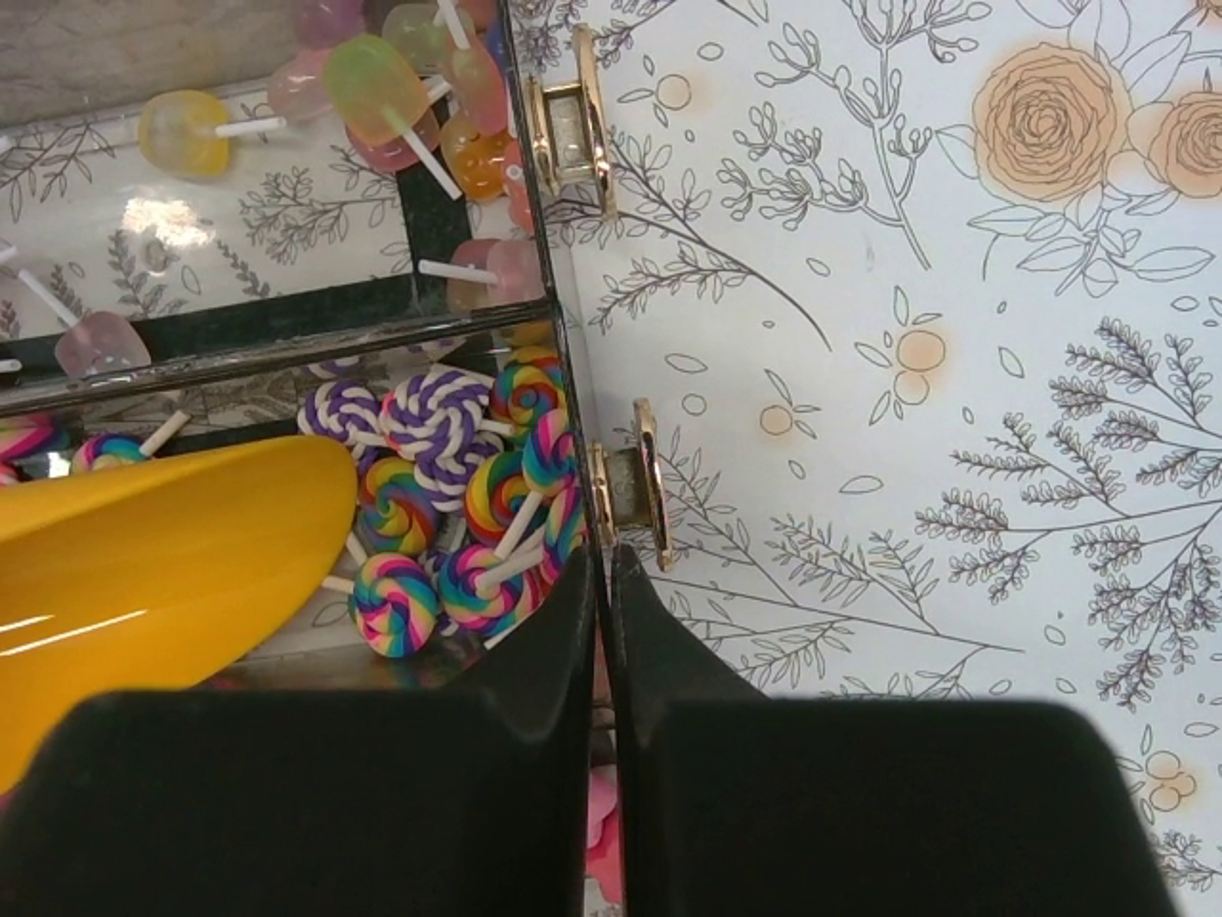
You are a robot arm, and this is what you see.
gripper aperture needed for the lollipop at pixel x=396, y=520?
1.9 cm

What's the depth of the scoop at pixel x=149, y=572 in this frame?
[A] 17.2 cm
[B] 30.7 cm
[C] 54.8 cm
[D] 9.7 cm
[A] 17.2 cm

